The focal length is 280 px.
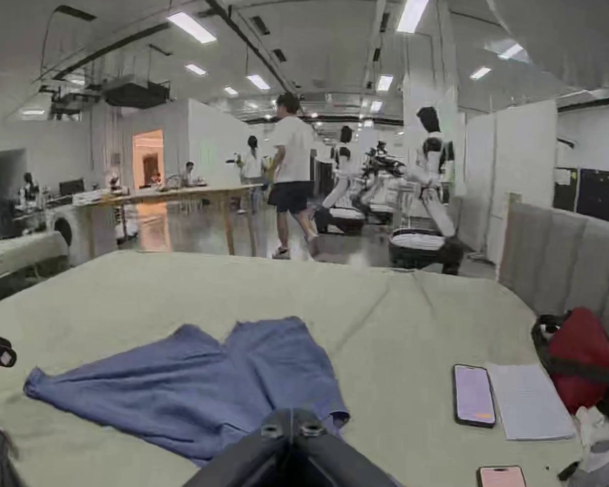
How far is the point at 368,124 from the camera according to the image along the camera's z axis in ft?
26.478

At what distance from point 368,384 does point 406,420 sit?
104 mm

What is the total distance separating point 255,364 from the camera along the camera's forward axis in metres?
0.499

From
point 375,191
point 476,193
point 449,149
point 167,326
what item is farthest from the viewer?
point 375,191

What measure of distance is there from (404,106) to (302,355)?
6.231 metres

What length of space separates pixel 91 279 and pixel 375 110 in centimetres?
867.3

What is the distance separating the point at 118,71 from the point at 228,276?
27.882 ft

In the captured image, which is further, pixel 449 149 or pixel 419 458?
pixel 449 149

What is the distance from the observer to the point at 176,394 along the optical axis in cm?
40.2

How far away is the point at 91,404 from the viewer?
335mm

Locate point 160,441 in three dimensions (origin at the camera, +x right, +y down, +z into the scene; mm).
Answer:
(-208, 276, 299)

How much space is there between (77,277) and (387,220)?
15.342 ft

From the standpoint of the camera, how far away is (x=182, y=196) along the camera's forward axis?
6.776 feet

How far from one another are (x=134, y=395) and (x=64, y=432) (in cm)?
14.9

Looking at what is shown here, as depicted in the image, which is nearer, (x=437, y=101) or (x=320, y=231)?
(x=320, y=231)

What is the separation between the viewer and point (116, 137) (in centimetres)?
662.7

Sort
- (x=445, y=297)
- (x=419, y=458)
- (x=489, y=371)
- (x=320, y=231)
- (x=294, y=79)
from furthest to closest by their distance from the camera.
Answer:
(x=294, y=79), (x=320, y=231), (x=445, y=297), (x=489, y=371), (x=419, y=458)

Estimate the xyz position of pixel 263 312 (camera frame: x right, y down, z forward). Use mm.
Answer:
(-110, 183, 731)

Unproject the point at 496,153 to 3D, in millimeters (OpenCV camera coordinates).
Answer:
(2174, -1119, 2705)

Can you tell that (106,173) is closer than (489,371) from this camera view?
No

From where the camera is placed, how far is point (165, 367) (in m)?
0.465

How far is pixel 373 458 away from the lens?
303 mm

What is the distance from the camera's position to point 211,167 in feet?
25.006
